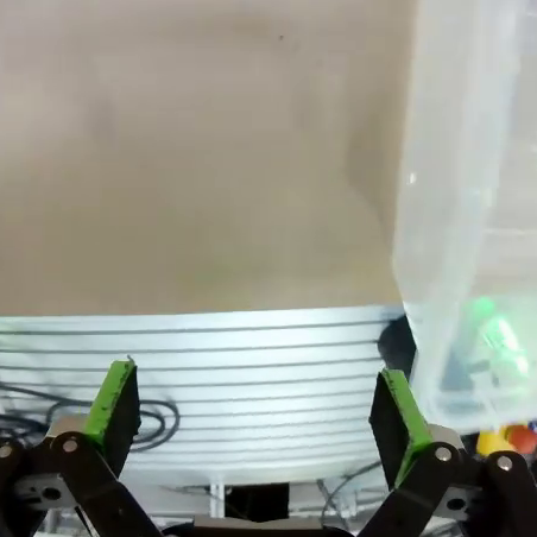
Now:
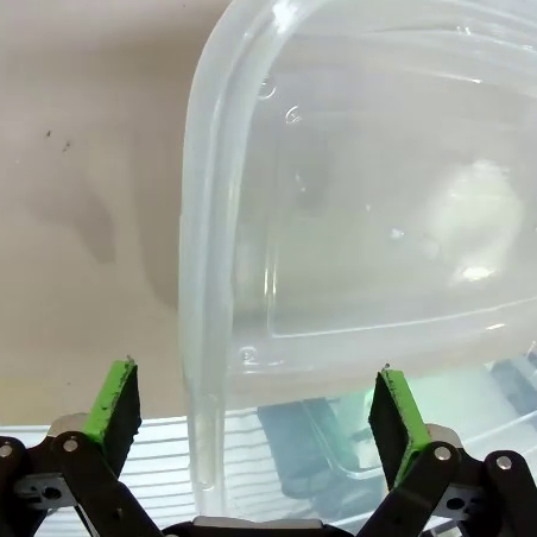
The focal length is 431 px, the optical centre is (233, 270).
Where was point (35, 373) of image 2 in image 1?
[229, 255]
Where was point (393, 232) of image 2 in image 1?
[533, 148]
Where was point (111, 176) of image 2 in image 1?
[330, 74]
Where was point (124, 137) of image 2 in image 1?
[343, 43]
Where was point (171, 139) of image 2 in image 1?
[379, 50]
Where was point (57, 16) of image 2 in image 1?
out of view
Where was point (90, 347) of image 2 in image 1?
[287, 230]
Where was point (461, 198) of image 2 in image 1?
out of view
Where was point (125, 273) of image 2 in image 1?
[331, 160]
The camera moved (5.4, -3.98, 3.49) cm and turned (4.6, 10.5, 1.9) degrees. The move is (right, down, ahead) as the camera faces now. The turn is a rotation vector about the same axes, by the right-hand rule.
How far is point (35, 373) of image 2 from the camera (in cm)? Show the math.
Same point in image 1: (229, 255)
Lens distortion: too large to triangulate
Estimated depth ≈ 19.5 cm
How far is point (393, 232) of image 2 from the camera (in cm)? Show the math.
Same point in image 1: (533, 148)
Lens distortion: too large to triangulate
Estimated depth ≈ 19.7 cm
